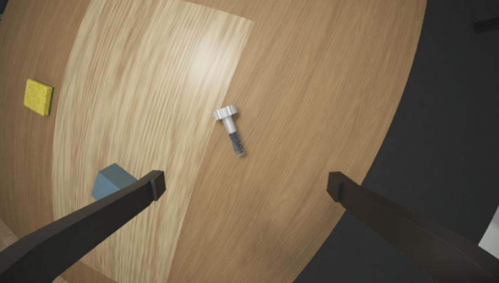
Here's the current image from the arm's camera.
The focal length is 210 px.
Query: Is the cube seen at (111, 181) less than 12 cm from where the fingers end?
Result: No
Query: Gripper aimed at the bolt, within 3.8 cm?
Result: Yes
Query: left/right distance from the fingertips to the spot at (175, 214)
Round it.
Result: Left: 14 cm
